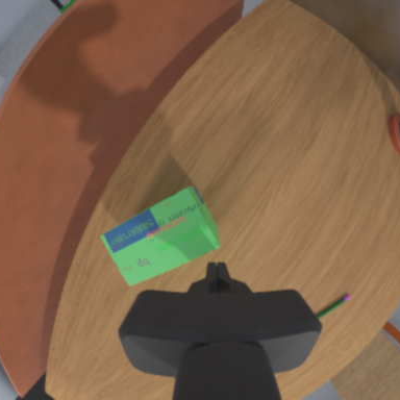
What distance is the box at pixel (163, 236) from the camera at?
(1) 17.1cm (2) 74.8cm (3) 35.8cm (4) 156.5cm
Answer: 1
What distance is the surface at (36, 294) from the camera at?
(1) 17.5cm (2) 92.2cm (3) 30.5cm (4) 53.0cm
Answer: 3
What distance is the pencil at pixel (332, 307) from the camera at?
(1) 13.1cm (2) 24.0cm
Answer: 2
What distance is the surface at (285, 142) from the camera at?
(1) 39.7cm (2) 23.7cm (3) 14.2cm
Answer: 2
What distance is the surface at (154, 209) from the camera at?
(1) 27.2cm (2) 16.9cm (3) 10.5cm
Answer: 2
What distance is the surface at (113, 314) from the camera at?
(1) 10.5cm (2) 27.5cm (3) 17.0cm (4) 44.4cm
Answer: 2
